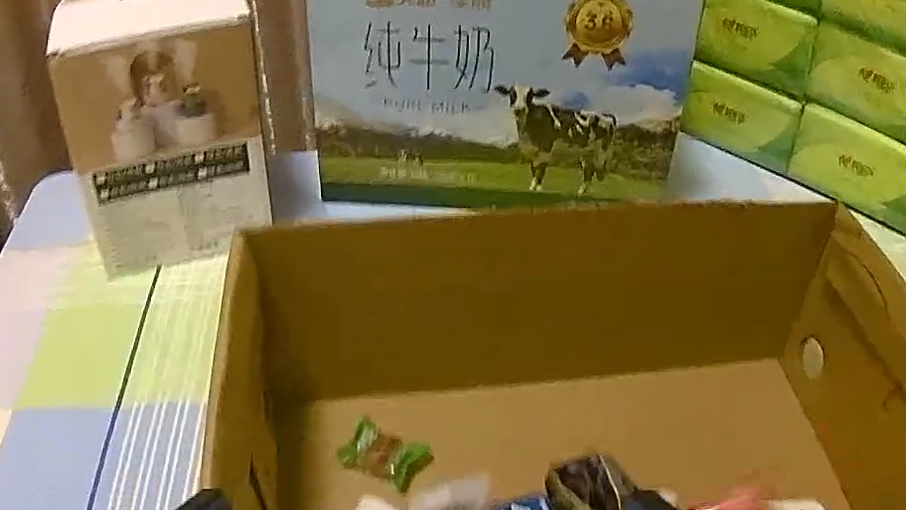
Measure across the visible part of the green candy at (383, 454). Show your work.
Physical size ~ 4.4 cm
Edge pixels: (348, 439), (421, 472)
Apparent size = sqrt((421 - 348)**2 + (472 - 439)**2) = 80 px
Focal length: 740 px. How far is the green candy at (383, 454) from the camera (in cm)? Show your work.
Depth = focal length * physical size / apparent size = 740 * 4.4 / 80 = 40.7 cm
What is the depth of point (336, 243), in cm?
36.1
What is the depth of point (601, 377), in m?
0.46
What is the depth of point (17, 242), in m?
0.56
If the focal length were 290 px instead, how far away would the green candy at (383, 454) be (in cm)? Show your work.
Depth = focal length * physical size / apparent size = 290 * 4.4 / 80 = 15.9 cm
